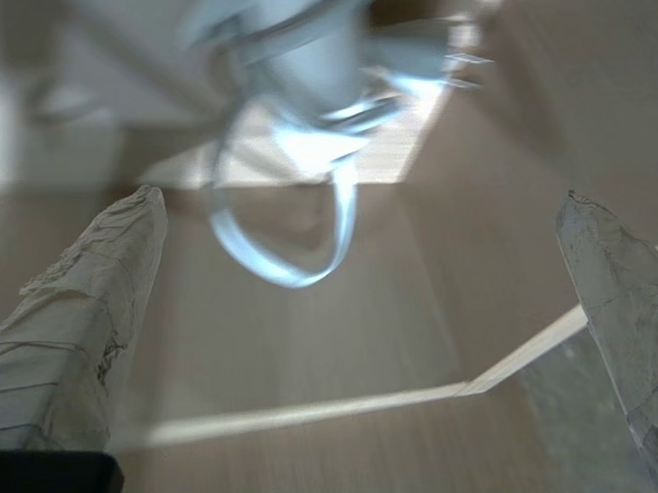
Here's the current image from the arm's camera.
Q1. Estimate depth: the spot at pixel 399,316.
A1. 23.7 centimeters

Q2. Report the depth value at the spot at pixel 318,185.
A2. 26.0 centimeters

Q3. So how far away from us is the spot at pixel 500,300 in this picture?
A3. 20.3 centimeters

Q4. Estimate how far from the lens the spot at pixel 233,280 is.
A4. 22.6 centimeters

